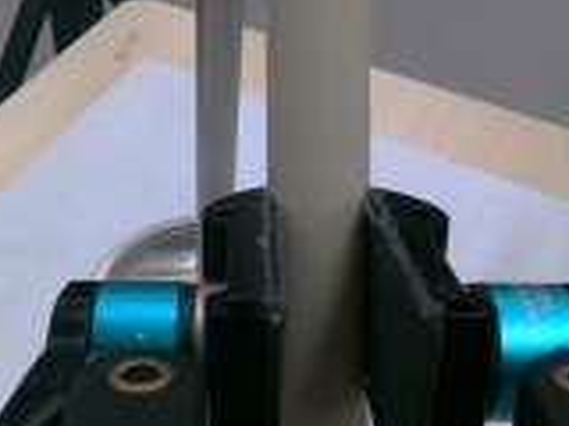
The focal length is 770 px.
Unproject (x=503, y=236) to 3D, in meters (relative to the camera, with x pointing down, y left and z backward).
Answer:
(0.015, -0.139, -0.501)

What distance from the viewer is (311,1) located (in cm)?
9.4

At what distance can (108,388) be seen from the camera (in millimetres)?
66

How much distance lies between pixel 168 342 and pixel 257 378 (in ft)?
0.034

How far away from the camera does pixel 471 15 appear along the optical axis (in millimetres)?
1866

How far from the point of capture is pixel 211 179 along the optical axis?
1.167 feet

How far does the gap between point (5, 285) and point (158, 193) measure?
0.115 meters

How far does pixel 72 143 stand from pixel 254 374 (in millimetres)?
476

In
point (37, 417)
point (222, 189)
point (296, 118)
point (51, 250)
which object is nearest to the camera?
point (37, 417)

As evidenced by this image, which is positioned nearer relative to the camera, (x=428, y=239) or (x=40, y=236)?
(x=428, y=239)

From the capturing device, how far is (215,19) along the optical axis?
0.950ft

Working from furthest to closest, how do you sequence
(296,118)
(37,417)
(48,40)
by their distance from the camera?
(48,40) > (296,118) > (37,417)

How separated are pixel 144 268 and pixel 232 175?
122mm

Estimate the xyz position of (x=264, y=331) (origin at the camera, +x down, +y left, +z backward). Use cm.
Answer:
(1.2, 0.2, -7.5)

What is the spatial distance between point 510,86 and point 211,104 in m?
1.475

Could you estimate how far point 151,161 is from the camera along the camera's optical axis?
1.708ft

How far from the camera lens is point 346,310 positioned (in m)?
0.101

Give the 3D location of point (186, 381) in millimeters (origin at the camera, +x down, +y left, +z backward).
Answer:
(15, 9, -68)

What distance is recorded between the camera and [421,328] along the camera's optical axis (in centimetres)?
7.8

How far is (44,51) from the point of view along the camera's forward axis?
157.7cm

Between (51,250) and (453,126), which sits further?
(453,126)
